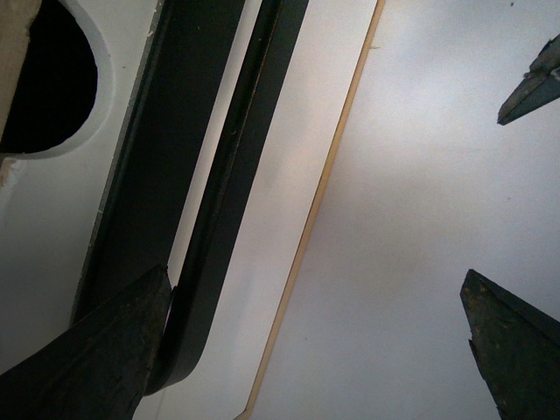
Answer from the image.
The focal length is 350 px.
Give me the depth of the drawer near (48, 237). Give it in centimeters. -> 8.5 cm.
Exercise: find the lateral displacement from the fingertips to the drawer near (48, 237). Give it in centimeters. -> Left by 6.6 cm.
